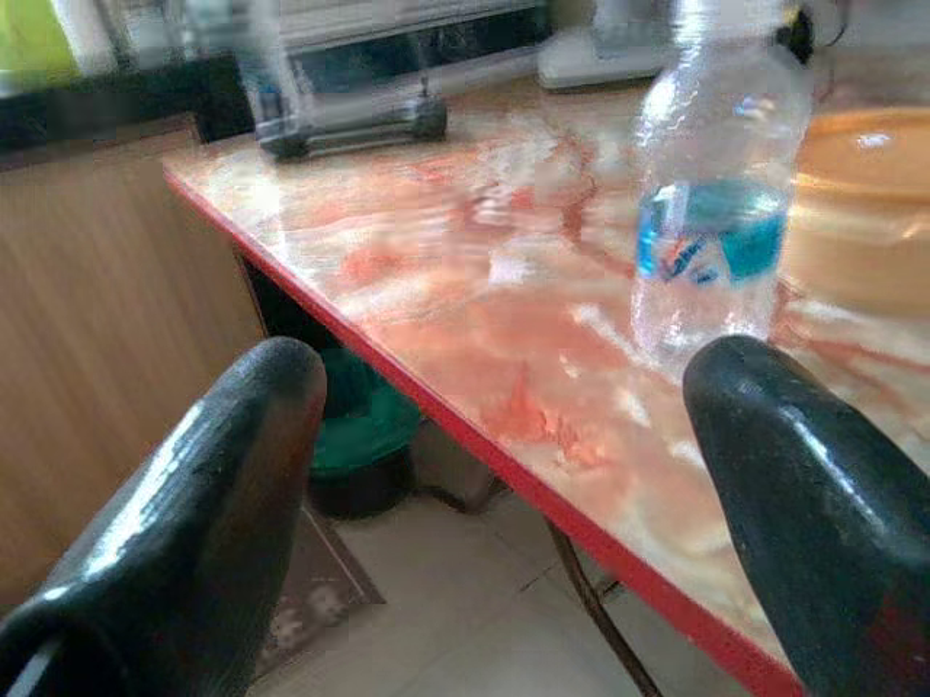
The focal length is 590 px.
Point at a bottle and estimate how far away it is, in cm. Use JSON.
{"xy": [724, 116], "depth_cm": 18.4}
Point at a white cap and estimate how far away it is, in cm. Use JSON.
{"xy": [731, 22], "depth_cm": 17.6}
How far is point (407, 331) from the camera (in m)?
0.296
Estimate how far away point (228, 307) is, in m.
1.147
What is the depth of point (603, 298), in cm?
30.0
